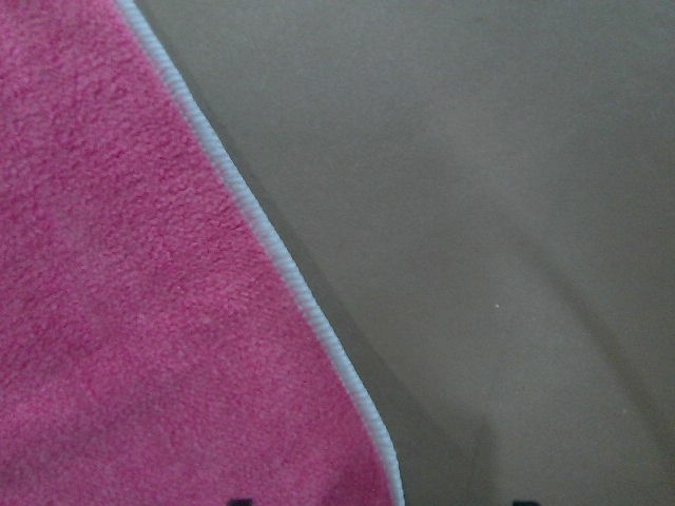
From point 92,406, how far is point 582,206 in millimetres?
168

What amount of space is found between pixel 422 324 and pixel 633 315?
0.067 meters

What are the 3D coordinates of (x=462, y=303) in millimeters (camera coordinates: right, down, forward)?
(39, 17, 156)

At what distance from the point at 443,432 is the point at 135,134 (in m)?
0.136

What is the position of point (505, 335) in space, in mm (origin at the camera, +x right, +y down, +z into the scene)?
(53, 27, 156)

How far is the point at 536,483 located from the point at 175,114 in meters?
0.164

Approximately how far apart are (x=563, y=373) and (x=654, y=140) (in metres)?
0.080

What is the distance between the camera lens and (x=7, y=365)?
0.154 m

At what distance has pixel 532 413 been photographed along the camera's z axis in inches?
6.15

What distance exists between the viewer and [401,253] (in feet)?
0.512

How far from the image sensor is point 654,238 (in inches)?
6.10

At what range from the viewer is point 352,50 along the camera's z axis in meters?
0.155

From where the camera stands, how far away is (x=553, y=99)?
15.5 cm

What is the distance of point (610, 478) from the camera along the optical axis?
6.15 inches

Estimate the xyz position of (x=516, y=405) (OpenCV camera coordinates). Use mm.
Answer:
(57, 49, 156)

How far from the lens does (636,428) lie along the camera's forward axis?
15.6 cm

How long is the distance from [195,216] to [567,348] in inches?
4.94

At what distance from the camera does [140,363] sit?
153mm
